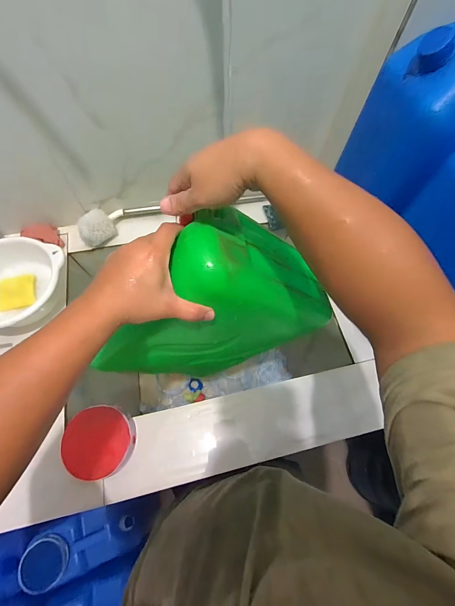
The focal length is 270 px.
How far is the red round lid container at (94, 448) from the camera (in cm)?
48.1
